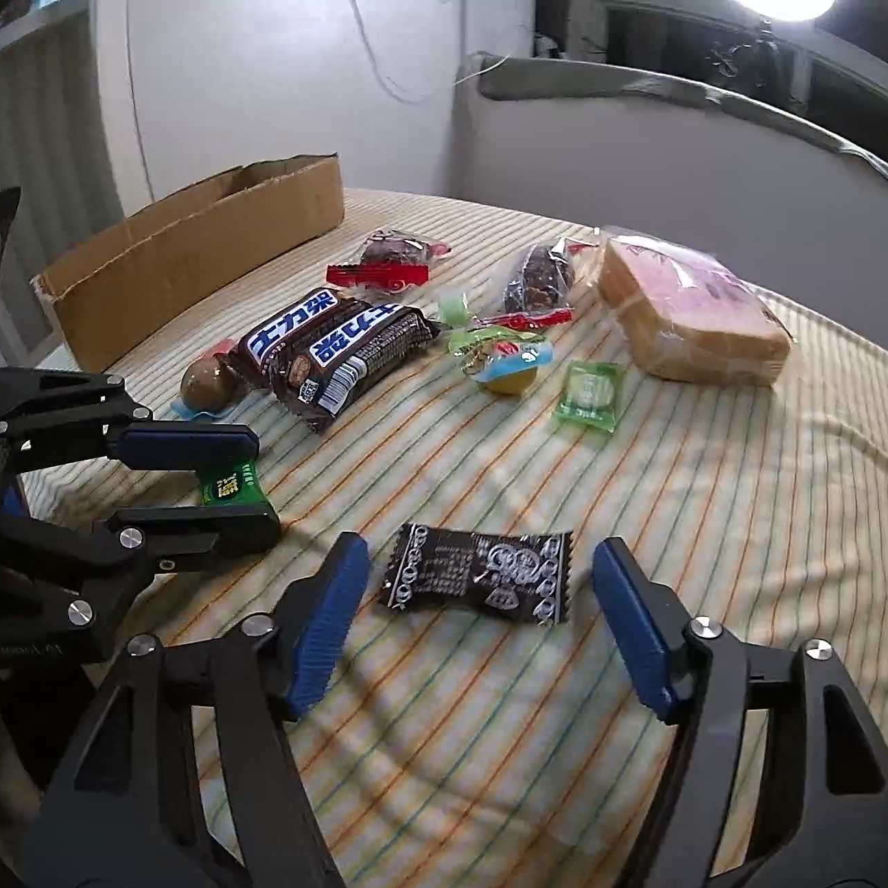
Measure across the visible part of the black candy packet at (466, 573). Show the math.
Physical size ~ 5.0 cm
Opposite edges: (387, 569), (567, 579)
Apparent size = sqrt((567 - 387)**2 + (579 - 569)**2) = 180 px
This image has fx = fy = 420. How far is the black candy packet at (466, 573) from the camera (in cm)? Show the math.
Depth = focal length * physical size / apparent size = 420 * 5.0 / 180 = 11.7 cm
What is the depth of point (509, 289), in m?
0.198
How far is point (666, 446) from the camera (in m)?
0.152
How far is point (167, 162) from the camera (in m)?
0.297
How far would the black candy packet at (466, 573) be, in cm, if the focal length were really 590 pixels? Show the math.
Depth = focal length * physical size / apparent size = 590 * 5.0 / 180 = 16.4 cm
